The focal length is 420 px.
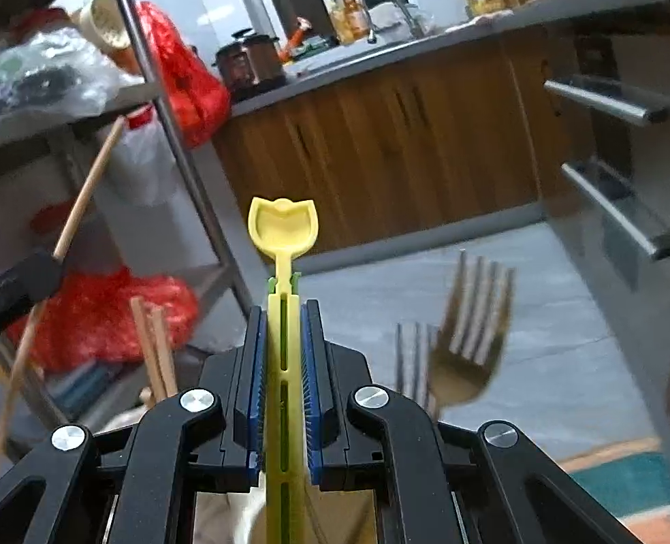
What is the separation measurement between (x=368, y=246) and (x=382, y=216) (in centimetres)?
14.2

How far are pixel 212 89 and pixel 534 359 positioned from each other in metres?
1.342

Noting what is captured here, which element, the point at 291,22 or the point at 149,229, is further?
the point at 291,22

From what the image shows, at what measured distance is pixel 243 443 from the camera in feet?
0.241

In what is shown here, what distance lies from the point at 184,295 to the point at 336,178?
38.99 inches

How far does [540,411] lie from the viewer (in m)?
0.836

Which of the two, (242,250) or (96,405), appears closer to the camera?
(96,405)

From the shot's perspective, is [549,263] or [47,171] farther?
[549,263]

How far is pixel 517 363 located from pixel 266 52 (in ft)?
4.840

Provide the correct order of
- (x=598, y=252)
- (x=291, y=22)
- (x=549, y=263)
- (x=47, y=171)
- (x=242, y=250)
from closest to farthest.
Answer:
(x=47, y=171)
(x=598, y=252)
(x=549, y=263)
(x=242, y=250)
(x=291, y=22)

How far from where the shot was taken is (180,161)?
0.811 meters

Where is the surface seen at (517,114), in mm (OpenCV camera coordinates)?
(674, -540, 1339)

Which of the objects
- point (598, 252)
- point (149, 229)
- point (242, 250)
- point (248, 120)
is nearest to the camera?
point (598, 252)

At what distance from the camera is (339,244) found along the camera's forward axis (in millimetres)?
1735

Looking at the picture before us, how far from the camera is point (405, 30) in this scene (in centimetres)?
164.4

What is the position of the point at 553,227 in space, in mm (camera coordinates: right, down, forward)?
(808, -139, 1388)

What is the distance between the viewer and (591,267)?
101.3 centimetres

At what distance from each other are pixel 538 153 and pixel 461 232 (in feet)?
1.440

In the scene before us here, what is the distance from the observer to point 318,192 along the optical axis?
5.368 ft

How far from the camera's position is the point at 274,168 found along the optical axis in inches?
63.76

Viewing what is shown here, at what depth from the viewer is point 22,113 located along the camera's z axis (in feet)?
1.397

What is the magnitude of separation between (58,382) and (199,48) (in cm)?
163.6

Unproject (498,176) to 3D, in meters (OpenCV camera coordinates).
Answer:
(0.623, -0.341, 1.466)
